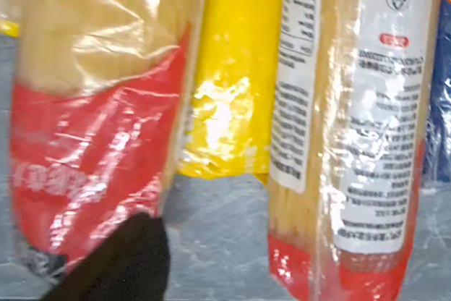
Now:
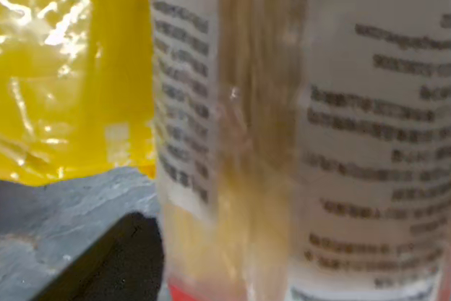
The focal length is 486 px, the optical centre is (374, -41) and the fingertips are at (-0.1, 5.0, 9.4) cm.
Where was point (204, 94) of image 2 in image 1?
[303, 124]
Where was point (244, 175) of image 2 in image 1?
[320, 160]
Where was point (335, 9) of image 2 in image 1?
[362, 85]
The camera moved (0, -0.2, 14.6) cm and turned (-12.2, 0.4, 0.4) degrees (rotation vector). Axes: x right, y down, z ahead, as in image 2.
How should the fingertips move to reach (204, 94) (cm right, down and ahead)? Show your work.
Same point in image 1: (303, 124)
Lens distortion: small
Corrected for the turn = (303, 124) rotated by (12.2, -0.4, -0.4) degrees = (304, 15)
Shift in x = 304 - 204 = 100 px
Pixels from centre = 304 - 374 = -70 px
Depth = (focal length × move right - pixels from centre × move ahead) / shift = (486 × 0 - (-70) × 14.6) / 100 = (0 - (-1022)) / 100 = 1022 / 100 = 10.2 cm
Right of the camera = (x - centre x) × depth / focal length = (204 - 374) × 10.2 / 486 = -3.6 cm
Down from the camera = (y - centre y) × depth / focal length = (94 - (-41)) × 10.2 / 486 = 2.8 cm
From the fingertips = (right, down, depth) - fingertips = (-3.6, 2.8, 10.2) - (-0.1, 5.0, 9.4) = (-3.5, -2.2, 0.8) cm
Between the fingers? no
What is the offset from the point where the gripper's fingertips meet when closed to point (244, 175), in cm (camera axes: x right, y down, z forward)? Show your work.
Same point in image 1: (320, 160)
Lens distortion: small, but non-square pixels can throw off triangulation
Estimated depth ≈ 9.9 cm
Right of the camera ≈ -2.6 cm
Down from the camera ≈ 4.1 cm
From the fingertips = (right, down, depth) - fingertips = (-2.6, 4.1, 9.9) - (-0.1, 5.0, 9.4) = (-2.5, -0.9, 0.5) cm
Between the fingers? maybe
